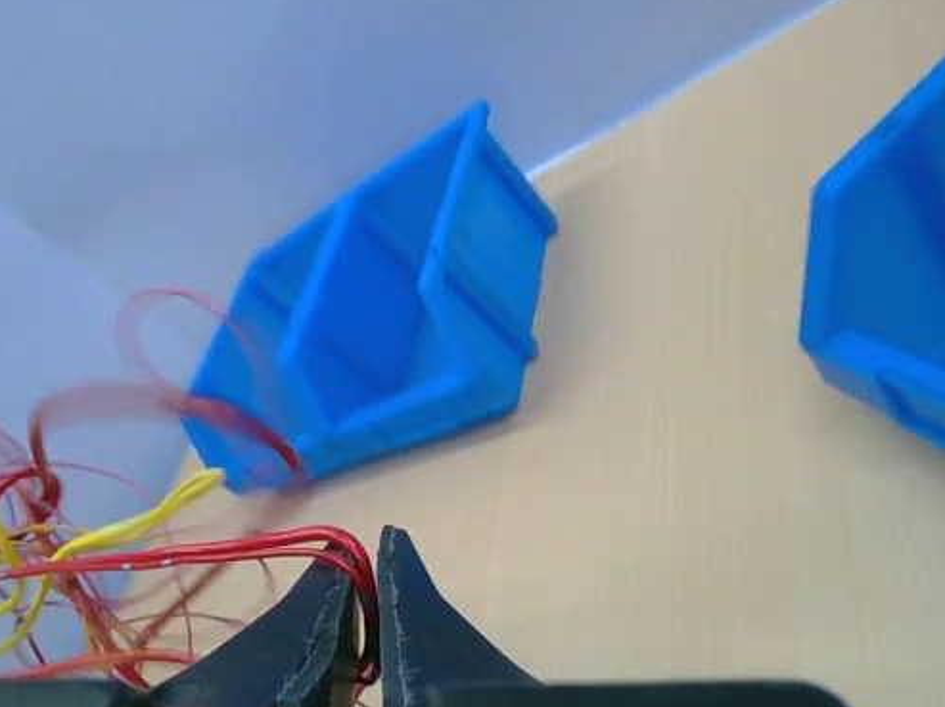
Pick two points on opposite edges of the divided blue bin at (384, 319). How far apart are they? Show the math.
Physical span ≈ 31.7 cm
Edges: (260, 417), (553, 217)
Span in the image = √((553 − 260)² + (417 − 217)²) = 355 px
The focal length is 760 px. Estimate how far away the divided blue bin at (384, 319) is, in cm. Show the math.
Depth = focal length × physical span ÷ span in the image = 760 × 31.7 ÷ 355 = 67.9 cm
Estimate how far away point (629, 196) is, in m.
0.571
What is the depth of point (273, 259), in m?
0.754
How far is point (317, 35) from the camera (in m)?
0.639
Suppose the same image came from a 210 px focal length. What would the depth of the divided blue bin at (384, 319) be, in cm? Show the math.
Depth = focal length × physical span ÷ span in the image = 210 × 31.7 ÷ 355 = 18.8 cm
